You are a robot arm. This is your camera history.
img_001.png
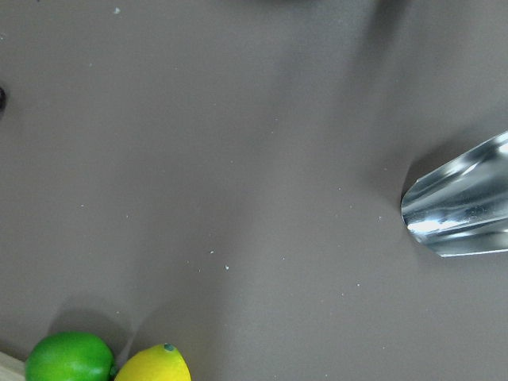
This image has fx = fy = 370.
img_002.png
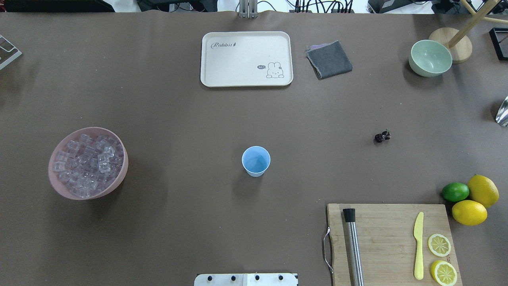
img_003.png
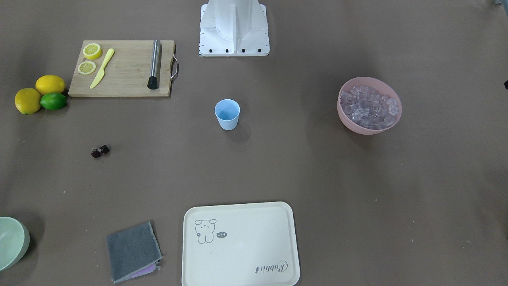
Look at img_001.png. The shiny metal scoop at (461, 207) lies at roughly 31 centimeters from the camera.
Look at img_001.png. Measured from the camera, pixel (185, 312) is 33 centimeters away.
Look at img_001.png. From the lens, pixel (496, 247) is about 31 centimeters away.
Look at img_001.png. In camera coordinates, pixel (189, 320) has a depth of 33 centimeters.
